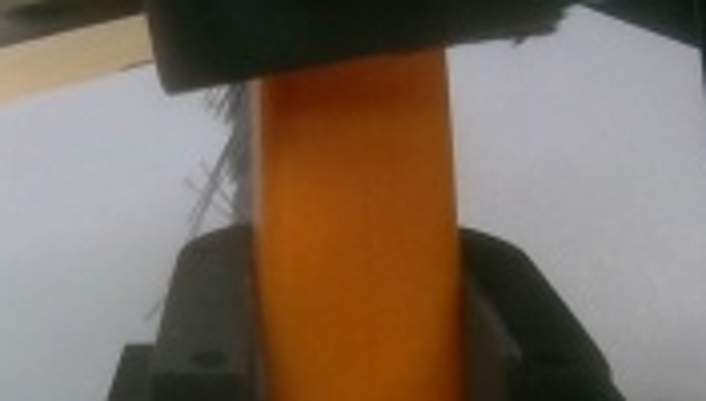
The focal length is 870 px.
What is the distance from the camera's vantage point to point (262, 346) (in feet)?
0.29

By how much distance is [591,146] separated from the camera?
405 millimetres

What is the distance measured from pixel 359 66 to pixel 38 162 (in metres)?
0.29

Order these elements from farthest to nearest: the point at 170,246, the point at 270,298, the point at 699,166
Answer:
the point at 699,166 → the point at 170,246 → the point at 270,298

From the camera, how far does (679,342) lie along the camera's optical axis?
29.3 centimetres

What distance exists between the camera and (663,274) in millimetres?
326

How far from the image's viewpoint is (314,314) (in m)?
0.09

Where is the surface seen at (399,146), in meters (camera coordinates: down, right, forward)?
(-0.005, 0.004, 0.089)

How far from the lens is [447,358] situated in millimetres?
90

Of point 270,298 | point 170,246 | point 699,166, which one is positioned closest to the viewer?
point 270,298

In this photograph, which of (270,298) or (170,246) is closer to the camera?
(270,298)

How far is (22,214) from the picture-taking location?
313 mm

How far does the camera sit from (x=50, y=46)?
486 millimetres

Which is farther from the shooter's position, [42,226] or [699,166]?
[699,166]

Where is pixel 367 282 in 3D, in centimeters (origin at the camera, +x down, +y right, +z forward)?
(0.8, 0.1, 8.8)

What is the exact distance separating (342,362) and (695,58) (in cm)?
46.5

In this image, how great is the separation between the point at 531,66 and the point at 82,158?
9.58 inches

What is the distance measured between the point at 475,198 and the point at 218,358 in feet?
0.94

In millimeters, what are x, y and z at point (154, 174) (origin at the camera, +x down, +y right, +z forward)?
(-10, -80, 346)

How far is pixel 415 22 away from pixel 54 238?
238 millimetres

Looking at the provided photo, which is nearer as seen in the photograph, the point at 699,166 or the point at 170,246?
the point at 170,246

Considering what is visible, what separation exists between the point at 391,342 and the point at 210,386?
21 millimetres

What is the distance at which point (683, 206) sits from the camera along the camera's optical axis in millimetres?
368
